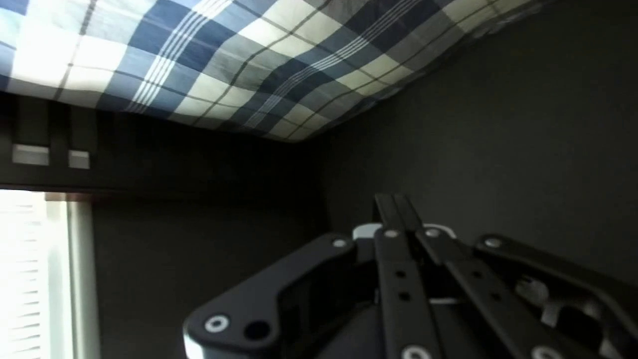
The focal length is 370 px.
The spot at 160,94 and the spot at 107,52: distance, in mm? 158mm.
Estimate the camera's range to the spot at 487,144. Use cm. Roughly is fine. 96cm.
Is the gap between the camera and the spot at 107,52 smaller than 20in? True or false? False.
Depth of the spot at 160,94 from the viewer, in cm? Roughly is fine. 86cm.
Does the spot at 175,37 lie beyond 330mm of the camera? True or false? True.
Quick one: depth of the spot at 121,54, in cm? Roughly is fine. 73cm.
